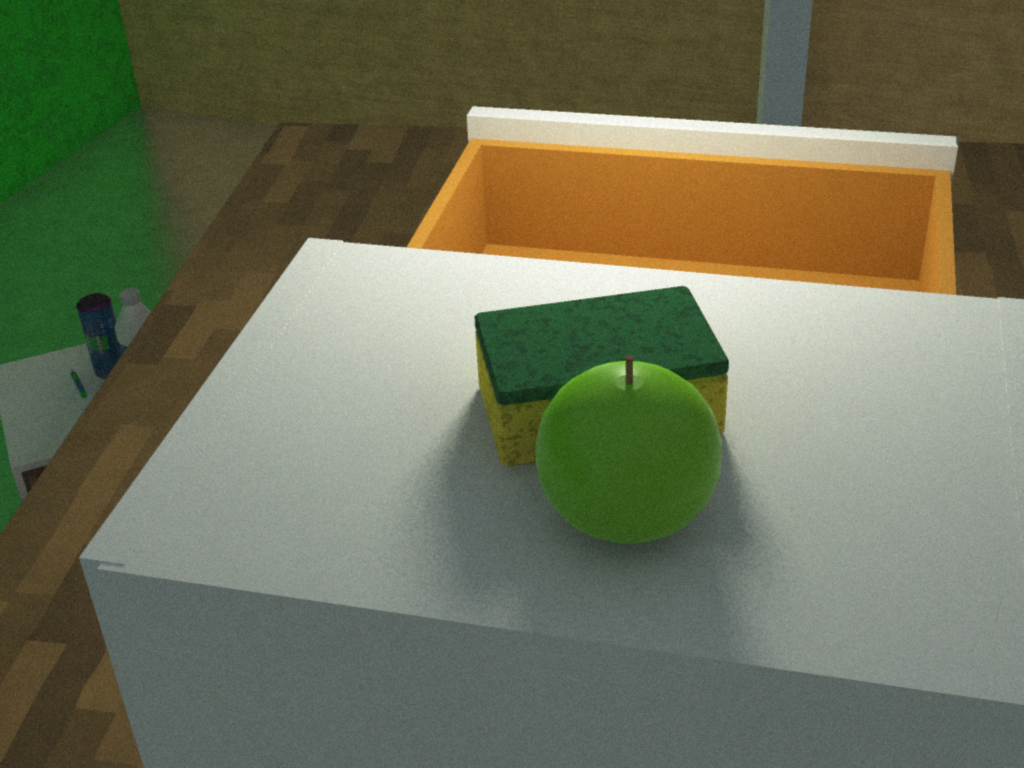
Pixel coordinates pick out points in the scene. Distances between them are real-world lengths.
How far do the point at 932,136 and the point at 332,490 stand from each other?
435 millimetres

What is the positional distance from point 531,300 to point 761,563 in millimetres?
187

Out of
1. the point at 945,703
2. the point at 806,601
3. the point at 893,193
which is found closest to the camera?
the point at 945,703

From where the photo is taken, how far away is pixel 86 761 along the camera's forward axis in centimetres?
108.3

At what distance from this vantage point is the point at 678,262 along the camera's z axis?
0.81m

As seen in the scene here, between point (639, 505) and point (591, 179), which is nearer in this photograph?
point (639, 505)

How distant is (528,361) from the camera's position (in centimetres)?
49.5

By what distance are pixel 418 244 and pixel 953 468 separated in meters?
0.32

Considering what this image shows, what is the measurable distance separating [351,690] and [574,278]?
0.733ft

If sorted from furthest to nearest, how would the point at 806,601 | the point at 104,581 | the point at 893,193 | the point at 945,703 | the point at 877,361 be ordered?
the point at 893,193, the point at 877,361, the point at 104,581, the point at 806,601, the point at 945,703

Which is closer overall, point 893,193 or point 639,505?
point 639,505

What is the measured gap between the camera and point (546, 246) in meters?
0.83

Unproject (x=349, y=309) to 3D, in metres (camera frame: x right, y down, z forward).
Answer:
(-0.072, -0.033, 0.595)

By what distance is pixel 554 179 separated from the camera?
2.643 ft

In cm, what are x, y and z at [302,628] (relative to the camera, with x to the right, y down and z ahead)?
(-7.1, 8.3, 45.8)

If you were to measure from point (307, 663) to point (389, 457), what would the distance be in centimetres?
8.4

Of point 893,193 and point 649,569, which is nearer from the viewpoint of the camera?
point 649,569

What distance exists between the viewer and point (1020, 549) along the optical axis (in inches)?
17.88

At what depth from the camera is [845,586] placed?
44.3cm

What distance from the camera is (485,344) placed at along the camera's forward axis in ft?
1.66

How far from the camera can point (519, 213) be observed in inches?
32.48

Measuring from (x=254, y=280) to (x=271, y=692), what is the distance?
1248mm

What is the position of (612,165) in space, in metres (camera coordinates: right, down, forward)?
(0.059, -0.128, 0.791)
